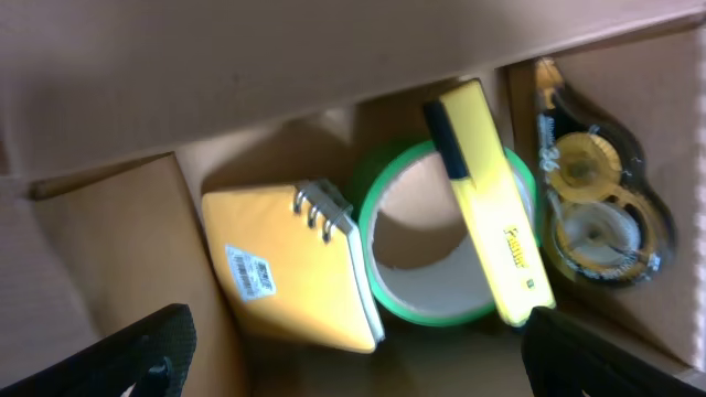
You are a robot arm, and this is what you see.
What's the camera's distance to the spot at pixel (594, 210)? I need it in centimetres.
15.1
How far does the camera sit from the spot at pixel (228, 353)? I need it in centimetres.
16.6
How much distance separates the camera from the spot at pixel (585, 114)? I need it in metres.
0.149
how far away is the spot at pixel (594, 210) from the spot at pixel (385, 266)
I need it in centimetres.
10.6
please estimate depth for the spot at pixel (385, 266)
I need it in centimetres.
20.5
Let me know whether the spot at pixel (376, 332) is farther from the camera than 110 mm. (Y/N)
Y.
